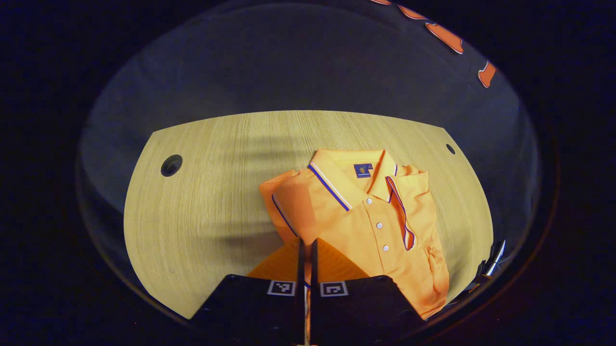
- real distance pixel <320, 139> to pixel <371, 226> (cm): 20.4
- real distance pixel <201, 214> to pixel <288, 83> (cm): 31.8
- real distance pixel <398, 93> to pixel <410, 216> (cm): 35.2
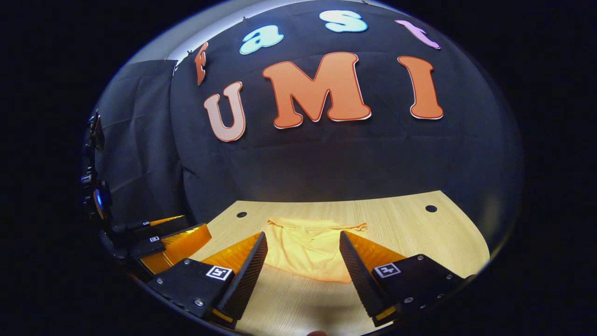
- real distance pixel <330, 167> to pixel <391, 200> (cm): 30.6
- real distance pixel <422, 157> to pixel <394, 156> (cm): 13.1
- real distance pixel <244, 116> to pixel <397, 248> (cm): 76.2
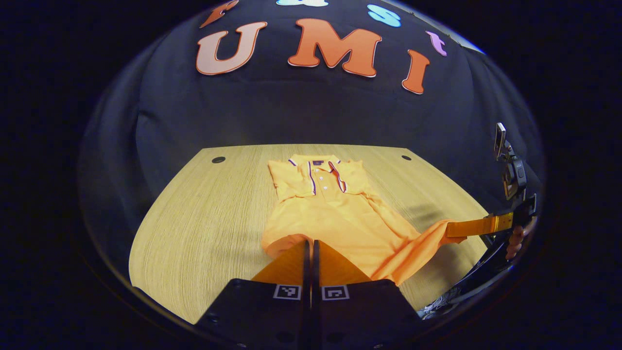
- real distance pixel <354, 184> to pixel <200, 203> (cm): 43.5
- real distance pixel <257, 242> to pixel <300, 181> (cm): 23.3
- real distance pixel <270, 203> to pixel <362, 172> (cm): 31.1
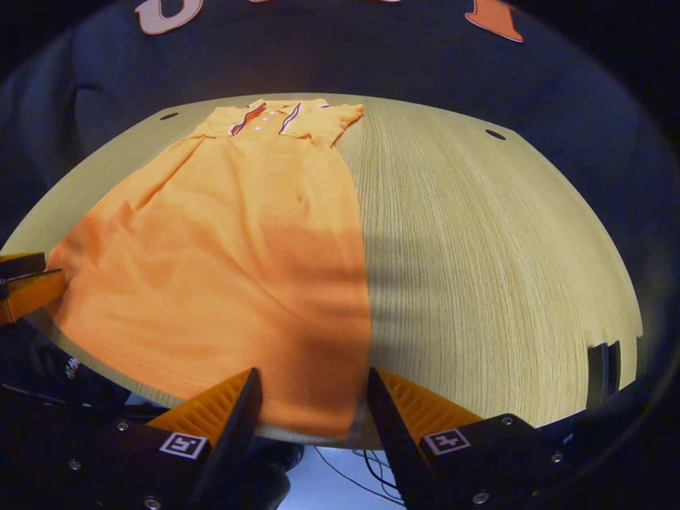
- real distance pixel <121, 209> to pixel <464, 236> (cm): 35.0
- real distance pixel <473, 210> to pixel <260, 419> (cm): 28.3
- real distance pixel <148, 282> to pixel <178, 108> (cm): 70.4
